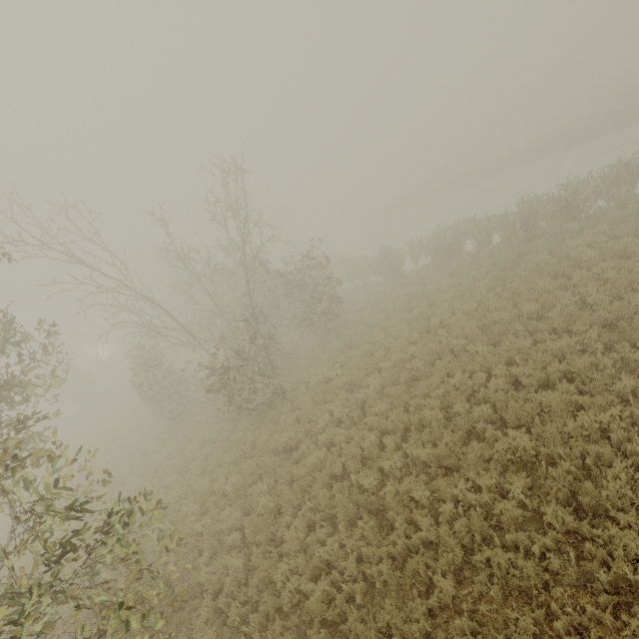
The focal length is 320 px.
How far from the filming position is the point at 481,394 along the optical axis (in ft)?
28.9

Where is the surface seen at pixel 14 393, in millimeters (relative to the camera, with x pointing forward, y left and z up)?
(7617, 7272, -1773)

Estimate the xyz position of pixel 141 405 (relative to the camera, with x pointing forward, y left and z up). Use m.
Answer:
(22.73, 12.68, -6.15)

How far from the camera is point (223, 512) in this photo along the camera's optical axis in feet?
30.8

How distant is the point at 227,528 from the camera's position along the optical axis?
9016 mm

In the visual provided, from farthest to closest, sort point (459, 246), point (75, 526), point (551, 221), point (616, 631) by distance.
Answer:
point (459, 246) > point (551, 221) > point (75, 526) > point (616, 631)

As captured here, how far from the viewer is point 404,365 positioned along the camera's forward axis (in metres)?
11.8

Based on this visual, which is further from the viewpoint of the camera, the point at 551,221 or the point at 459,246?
the point at 459,246

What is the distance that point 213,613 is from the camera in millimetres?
7027

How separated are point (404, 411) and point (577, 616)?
5.81 m

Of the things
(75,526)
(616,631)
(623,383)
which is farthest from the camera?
(75,526)

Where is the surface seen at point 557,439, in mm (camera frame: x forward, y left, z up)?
(6570, -4897, -2474)

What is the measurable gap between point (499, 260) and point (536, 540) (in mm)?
13542

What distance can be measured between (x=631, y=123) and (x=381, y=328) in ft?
109

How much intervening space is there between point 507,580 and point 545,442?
2.73 meters

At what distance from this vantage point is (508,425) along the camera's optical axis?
24.3 ft

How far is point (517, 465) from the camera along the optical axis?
6867mm

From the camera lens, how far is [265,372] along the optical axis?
13.2 metres

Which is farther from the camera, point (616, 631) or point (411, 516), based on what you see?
point (411, 516)

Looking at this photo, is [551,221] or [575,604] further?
[551,221]
